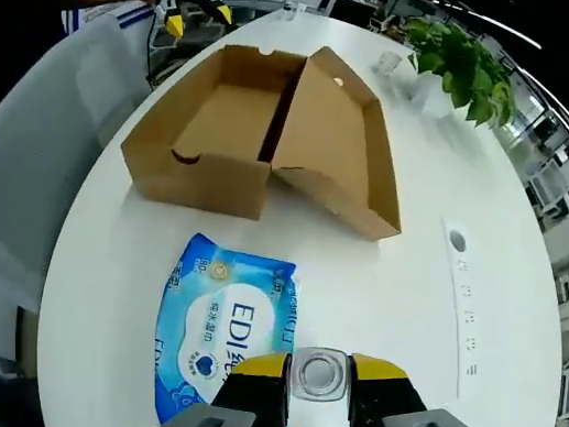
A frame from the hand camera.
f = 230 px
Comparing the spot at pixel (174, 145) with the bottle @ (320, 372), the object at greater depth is the spot at pixel (174, 145).
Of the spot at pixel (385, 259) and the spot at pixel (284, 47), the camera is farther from the spot at pixel (284, 47).
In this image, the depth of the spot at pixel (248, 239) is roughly 249 mm.
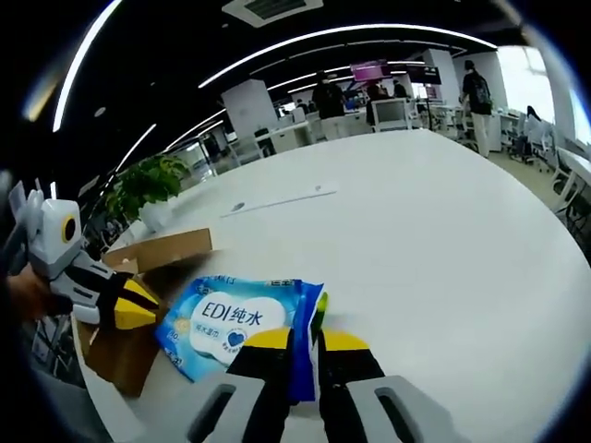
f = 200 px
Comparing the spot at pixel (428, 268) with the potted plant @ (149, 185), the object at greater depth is the potted plant @ (149, 185).
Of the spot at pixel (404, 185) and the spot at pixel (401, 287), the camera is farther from the spot at pixel (404, 185).
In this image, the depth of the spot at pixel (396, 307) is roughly 156 mm.
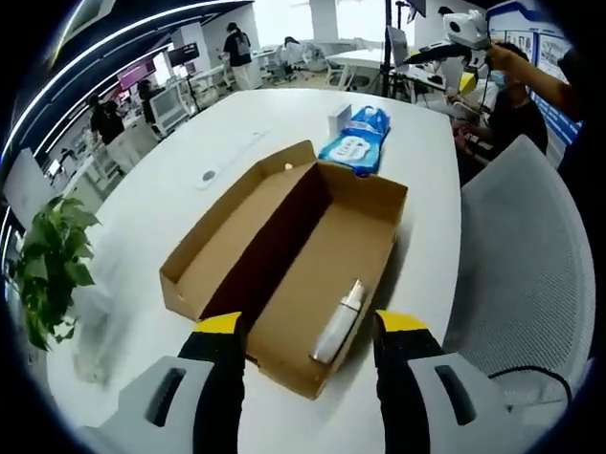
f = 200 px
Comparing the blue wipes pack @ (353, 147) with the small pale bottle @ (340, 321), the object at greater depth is the blue wipes pack.
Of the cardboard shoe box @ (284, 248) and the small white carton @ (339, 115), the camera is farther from the small white carton.
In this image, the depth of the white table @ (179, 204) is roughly 445 mm.
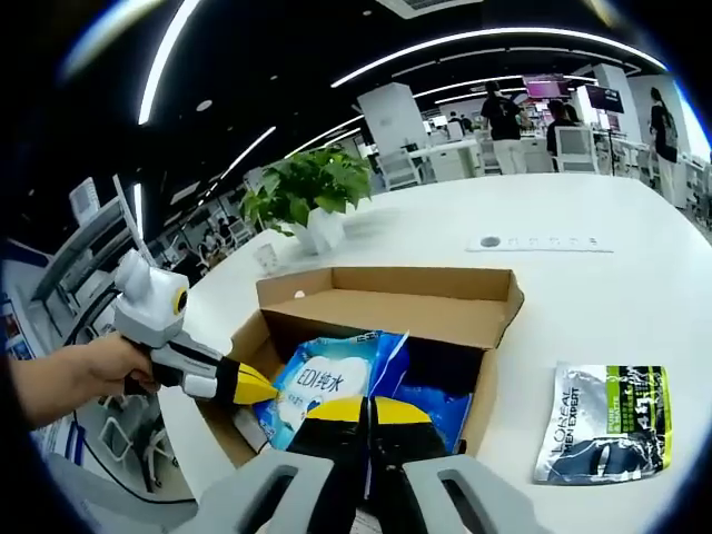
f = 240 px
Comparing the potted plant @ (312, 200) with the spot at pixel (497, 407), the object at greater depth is the potted plant @ (312, 200).
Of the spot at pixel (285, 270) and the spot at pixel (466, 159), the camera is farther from the spot at pixel (466, 159).
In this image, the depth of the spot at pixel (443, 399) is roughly 158 mm.
